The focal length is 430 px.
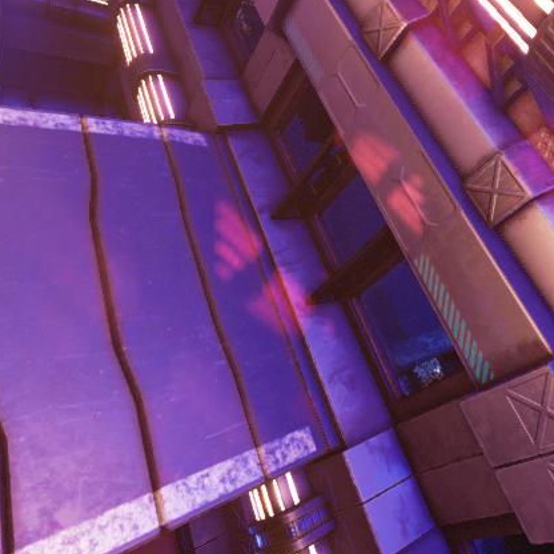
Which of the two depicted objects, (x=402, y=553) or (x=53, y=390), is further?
(x=402, y=553)

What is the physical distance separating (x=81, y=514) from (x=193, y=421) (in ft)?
2.97

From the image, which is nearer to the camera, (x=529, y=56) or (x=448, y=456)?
(x=529, y=56)

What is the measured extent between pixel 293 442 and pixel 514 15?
374cm

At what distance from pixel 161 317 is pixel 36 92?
30.0 feet

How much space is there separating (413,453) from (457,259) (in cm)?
210

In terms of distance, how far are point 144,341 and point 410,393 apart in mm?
2621

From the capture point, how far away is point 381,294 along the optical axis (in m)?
4.59

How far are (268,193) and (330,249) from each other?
1.10 metres

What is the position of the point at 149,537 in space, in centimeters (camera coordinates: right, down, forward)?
(-83, 174, 334)

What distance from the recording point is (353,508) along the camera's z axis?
407cm

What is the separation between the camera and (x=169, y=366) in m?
3.95

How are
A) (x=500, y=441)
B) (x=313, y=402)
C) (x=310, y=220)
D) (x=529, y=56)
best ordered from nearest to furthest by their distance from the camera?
(x=529, y=56) → (x=500, y=441) → (x=313, y=402) → (x=310, y=220)

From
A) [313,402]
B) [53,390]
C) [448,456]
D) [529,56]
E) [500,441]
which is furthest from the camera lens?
[313,402]

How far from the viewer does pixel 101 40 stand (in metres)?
9.09

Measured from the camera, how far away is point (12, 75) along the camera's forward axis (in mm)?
10059

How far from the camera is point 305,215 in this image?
17.3ft

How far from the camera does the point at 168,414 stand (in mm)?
3759

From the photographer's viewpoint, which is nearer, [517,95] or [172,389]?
[517,95]

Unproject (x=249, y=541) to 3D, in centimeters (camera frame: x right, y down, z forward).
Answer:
(-27, 323, 590)

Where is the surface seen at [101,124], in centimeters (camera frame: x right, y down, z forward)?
(-193, -173, 489)

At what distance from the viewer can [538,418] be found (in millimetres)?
2484

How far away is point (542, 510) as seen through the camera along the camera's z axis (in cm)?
255
